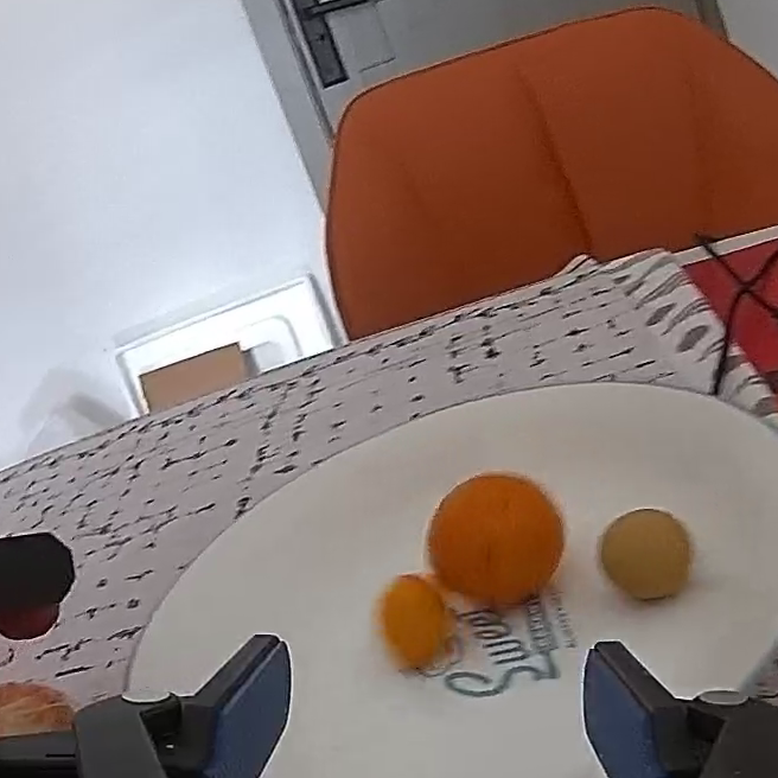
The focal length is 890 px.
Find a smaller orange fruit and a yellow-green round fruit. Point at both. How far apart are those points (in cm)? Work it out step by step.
Smaller orange fruit: at (413, 611), depth ~ 26.3 cm
Yellow-green round fruit: at (644, 553), depth ~ 24.9 cm
Offset in the image plane ~ 6.9 cm
Depth offset = 26.3 - 24.9 = 1.4 cm
Distance = sqrt(offset in the image plane**2 + depth offset**2) = sqrt(6.9**2 + 1.4**2) = 7.0 cm
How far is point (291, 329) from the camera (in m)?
1.80
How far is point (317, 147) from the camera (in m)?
1.66
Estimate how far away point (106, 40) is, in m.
1.57
